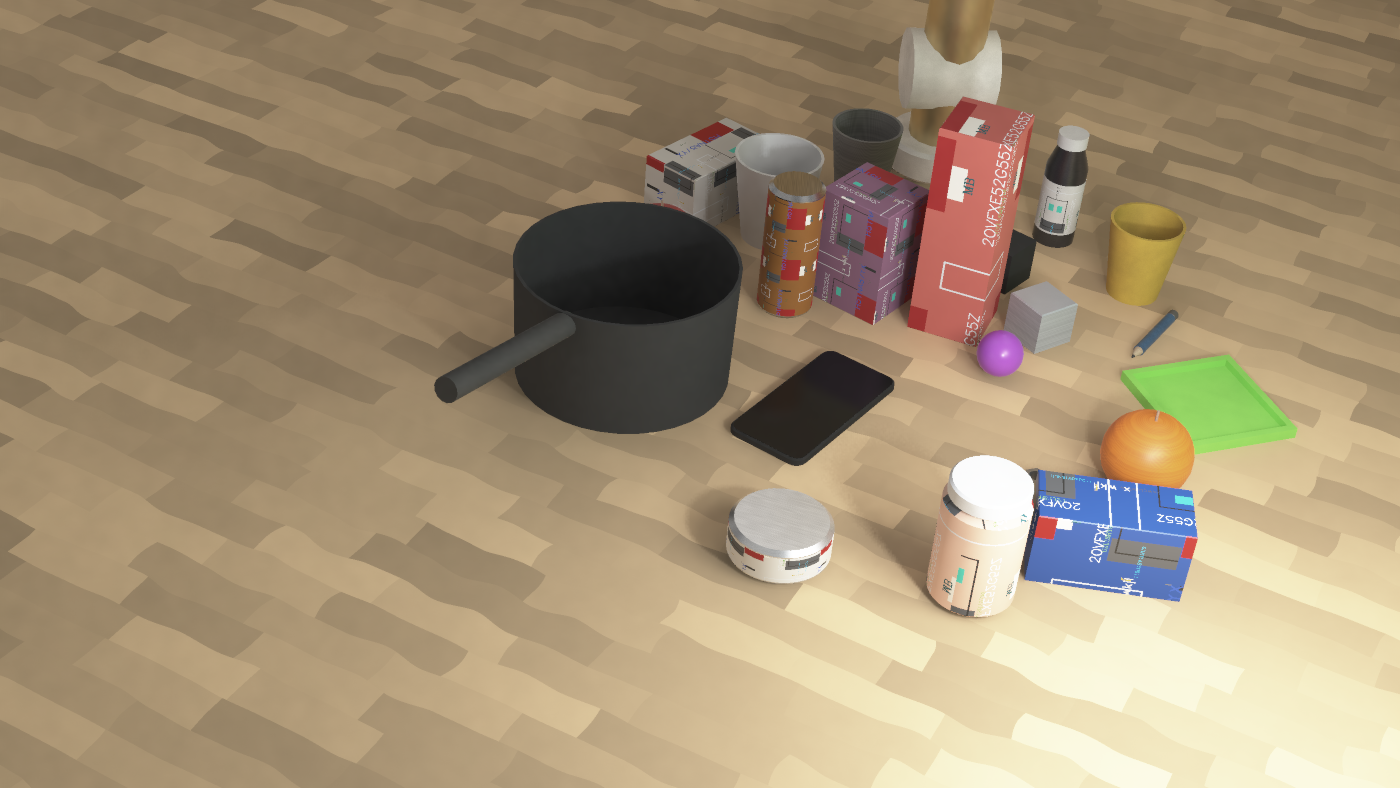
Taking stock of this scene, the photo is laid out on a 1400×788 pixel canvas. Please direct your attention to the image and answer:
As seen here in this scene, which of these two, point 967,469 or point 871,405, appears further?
point 871,405

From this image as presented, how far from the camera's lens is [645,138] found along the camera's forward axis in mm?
2101

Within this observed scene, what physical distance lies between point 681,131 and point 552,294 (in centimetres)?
40.0

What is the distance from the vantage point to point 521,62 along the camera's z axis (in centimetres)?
222.3

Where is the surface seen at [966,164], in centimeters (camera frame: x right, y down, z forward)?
(23.6, -20.4, 172.5)

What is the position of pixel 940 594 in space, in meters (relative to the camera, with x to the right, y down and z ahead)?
(0.188, 0.157, 1.519)

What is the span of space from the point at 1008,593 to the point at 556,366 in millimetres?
429

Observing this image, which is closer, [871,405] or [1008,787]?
[1008,787]

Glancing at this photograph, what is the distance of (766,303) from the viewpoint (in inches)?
72.24

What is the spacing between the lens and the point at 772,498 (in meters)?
1.57

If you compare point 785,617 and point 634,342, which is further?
point 634,342

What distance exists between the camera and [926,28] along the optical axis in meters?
2.00

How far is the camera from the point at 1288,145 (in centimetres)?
219.2

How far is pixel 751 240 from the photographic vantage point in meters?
1.94

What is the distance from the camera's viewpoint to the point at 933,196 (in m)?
1.76

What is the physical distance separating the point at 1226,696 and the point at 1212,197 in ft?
2.52

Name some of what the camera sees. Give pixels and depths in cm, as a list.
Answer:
- pot [618, 286]: 181.7 cm

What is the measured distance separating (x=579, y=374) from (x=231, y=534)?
0.32 metres
